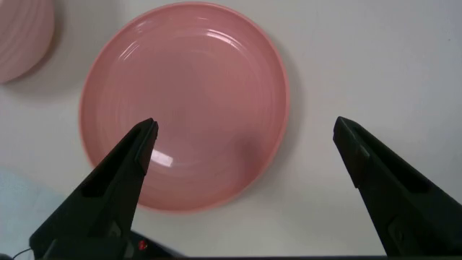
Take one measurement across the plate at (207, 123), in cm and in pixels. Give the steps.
True size ≈ 17.3 cm
Opposite edges: (111, 40), (263, 171)
Apparent size = √((263 - 111)² + (171 - 40)²) = 201 px
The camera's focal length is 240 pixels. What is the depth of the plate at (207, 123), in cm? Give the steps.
Distance from the camera = focal length · true size / apparent size = 240 · 17.3 / 201 = 20.7 cm
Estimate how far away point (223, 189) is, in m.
0.181
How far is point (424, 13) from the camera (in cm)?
18.6
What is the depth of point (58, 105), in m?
0.234
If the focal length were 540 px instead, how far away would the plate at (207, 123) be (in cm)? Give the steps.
Distance from the camera = focal length · true size / apparent size = 540 · 17.3 / 201 = 46.5 cm
